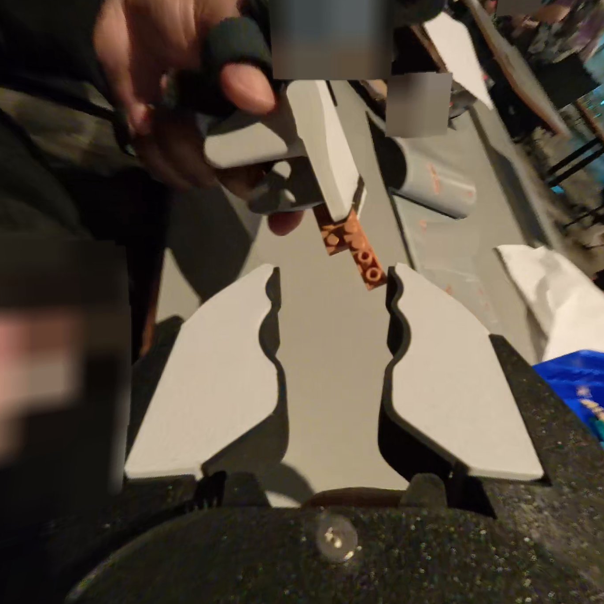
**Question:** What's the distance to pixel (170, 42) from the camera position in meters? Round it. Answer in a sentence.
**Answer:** The estimated depth of pixel (170, 42) from the camera is 0.17 m.

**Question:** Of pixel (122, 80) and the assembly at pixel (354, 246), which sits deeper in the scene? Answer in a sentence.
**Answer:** Of pixel (122, 80) and the assembly at pixel (354, 246), the one sitting further away is pixel (122, 80).

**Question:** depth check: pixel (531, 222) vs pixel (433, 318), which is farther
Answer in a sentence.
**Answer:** Of the two, pixel (531, 222) and pixel (433, 318), the farther is pixel (531, 222).

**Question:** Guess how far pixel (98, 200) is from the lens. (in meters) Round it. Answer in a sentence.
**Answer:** The depth of pixel (98, 200) is 0.31 m.

